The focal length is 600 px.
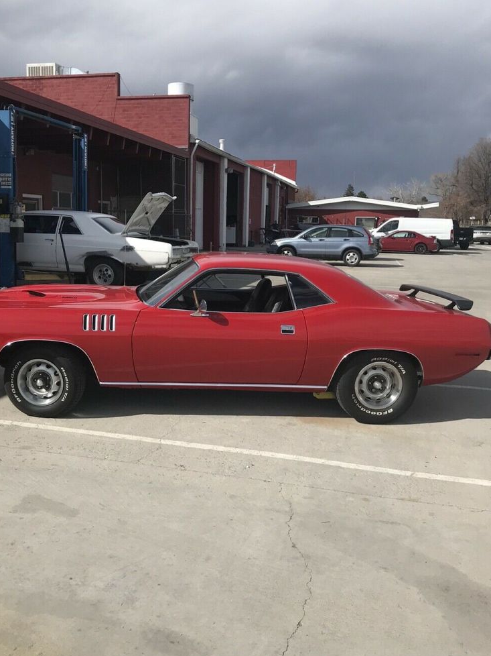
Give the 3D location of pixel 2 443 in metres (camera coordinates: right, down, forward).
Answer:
(-1.79, 0.84, 4.37)

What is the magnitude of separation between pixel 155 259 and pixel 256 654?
1015 centimetres

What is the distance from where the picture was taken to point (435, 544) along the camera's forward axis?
10.9 ft

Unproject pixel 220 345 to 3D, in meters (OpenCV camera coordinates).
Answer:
(-0.20, 0.14, 4.73)

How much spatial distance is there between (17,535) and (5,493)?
0.52 m

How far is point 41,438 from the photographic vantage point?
4492 mm

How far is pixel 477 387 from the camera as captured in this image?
21.3 feet

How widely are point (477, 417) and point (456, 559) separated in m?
2.56

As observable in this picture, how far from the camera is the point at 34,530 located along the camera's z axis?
323 cm

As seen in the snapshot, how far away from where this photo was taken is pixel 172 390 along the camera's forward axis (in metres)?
5.53

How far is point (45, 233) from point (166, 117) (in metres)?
13.4

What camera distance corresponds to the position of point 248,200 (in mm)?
34326

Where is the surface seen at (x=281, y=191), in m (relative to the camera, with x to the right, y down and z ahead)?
(2.83, -10.74, 47.14)

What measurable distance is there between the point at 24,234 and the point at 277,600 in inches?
435

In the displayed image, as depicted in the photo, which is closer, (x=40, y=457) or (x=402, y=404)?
(x=40, y=457)

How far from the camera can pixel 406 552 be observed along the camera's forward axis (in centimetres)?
322

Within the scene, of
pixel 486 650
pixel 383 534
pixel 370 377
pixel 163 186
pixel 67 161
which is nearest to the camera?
pixel 486 650

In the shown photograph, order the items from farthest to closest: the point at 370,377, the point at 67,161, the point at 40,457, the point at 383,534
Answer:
the point at 67,161
the point at 370,377
the point at 40,457
the point at 383,534

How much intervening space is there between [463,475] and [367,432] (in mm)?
887

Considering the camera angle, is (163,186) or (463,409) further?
(163,186)

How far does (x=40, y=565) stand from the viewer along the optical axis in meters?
2.92

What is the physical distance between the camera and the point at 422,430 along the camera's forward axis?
507 cm

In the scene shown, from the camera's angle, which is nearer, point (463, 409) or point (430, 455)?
point (430, 455)
